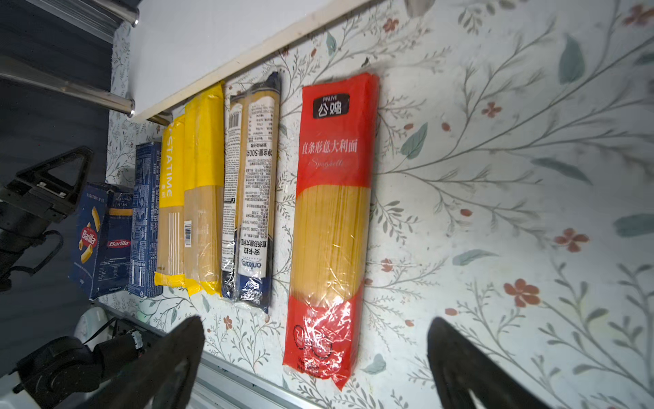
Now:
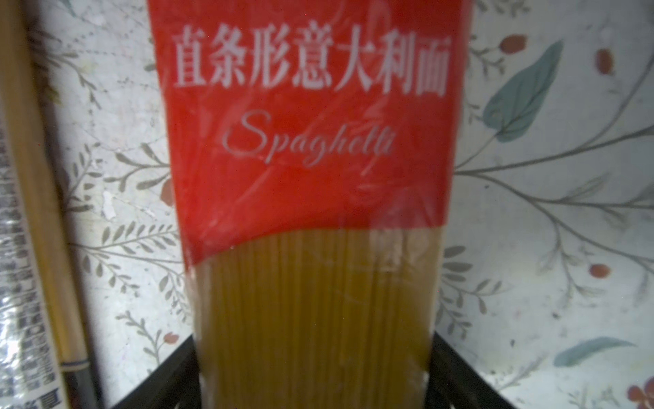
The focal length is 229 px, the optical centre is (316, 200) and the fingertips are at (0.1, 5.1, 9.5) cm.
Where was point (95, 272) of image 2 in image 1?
[279, 211]
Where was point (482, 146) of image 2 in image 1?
[401, 161]
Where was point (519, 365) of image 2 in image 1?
[434, 262]
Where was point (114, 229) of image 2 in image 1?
[286, 196]
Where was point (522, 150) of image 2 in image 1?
[417, 162]
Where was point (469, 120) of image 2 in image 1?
[396, 153]
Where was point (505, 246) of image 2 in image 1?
[417, 201]
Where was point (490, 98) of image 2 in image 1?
[402, 145]
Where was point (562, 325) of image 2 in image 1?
[452, 241]
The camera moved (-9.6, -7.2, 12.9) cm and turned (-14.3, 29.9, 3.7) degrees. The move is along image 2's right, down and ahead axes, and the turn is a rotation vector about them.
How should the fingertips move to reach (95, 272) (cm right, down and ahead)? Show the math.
Same point in image 1: (279, 211)
Lens distortion: small
Without the rotation = (279, 211) rotated by (14.3, -29.9, -3.7) degrees = (126, 155)
Parallax in y = 155 − 272 = -117 px
Pixels from centre = 155 − 200 = -45 px
Depth = (focal length × move down − pixels from centre × move ahead) ÷ parallax = (229 × (-7.2) − (-45) × 12.9) ÷ (-117) = (-1648.8 − (-580.5)) ÷ (-117) = -1068.3 ÷ (-117) = 9.1 cm
Right of the camera ≈ -8.9 cm
Down from the camera ≈ 2.7 cm
From the fingertips = (right, down, depth) − fingertips = (-8.9, 2.7, 9.1) − (0.1, 5.1, 9.5) = (-9.0, -2.4, -0.4) cm
Between the fingers? no
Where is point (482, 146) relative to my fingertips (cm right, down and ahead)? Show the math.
Same point in image 1: (401, 161)
Lens distortion: small
Without the rotation = (401, 161) rotated by (14.3, -29.9, -3.7) degrees = (274, 99)
Parallax in x = 274 − 482 = -208 px
Pixels from centre = 274 − 316 = -42 px
Depth = (focal length × move right − pixels from centre × move ahead) ÷ parallax = (229 × (-9.6) − (-42) × 12.9) ÷ (-208) = (-2198.4 − (-541.8)) ÷ (-208) = -1656.6 ÷ (-208) = 8.0 cm
Right of the camera = (x − centre x) × depth ÷ focal length = (482 − 316) × 8.0 ÷ 229 = 5.8 cm
Down from the camera = (y − centre y) × depth ÷ focal length = (146 − 200) × 8.0 ÷ 229 = -1.9 cm
From the fingertips = (right, down, depth) − fingertips = (5.8, -1.9, 8.0) − (0.1, 5.1, 9.5) = (5.7, -7.0, -1.5) cm
Between the fingers? no
